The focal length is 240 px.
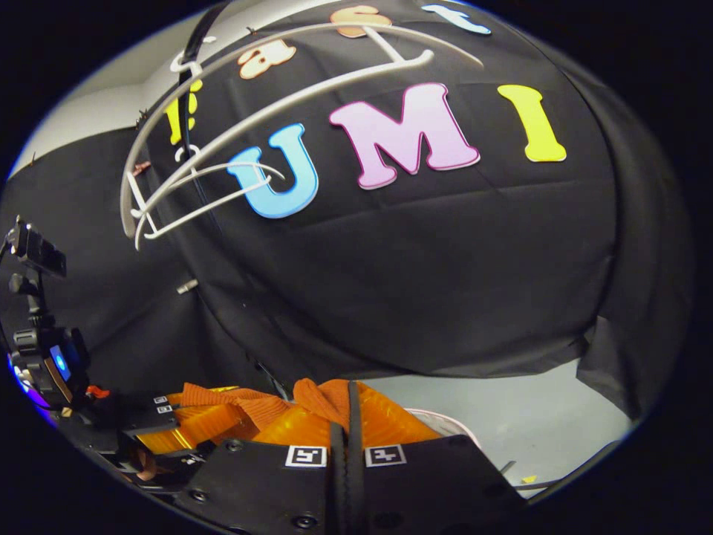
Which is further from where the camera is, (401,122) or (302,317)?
(302,317)

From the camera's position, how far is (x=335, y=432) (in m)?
0.08

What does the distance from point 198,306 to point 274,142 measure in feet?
2.91

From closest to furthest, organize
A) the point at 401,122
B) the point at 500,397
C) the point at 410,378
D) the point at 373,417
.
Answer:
the point at 373,417 → the point at 401,122 → the point at 500,397 → the point at 410,378

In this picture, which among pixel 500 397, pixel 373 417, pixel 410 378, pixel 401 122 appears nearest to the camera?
pixel 373 417

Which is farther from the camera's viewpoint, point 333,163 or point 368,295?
point 368,295

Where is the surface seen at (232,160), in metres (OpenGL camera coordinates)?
(-0.407, 0.414, -0.644)

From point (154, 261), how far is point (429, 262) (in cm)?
109.7

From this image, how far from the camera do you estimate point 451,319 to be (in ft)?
2.36

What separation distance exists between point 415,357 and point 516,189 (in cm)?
74.0

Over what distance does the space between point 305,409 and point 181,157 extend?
22.82 inches

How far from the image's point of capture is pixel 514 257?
1.905 feet

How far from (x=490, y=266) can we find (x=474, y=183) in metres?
0.27

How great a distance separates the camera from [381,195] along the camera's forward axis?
597mm

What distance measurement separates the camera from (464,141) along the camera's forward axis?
18.68 inches

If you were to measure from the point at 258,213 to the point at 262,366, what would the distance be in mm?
854

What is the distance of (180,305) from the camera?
863mm

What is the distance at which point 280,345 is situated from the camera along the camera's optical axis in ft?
3.22

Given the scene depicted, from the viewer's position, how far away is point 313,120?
54.4 centimetres

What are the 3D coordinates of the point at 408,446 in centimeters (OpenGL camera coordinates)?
(2.0, -7.4, -6.2)

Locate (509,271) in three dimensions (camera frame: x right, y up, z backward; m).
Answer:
(0.455, -0.010, -0.604)

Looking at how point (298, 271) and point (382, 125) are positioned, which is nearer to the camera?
point (382, 125)

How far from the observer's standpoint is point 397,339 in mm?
810
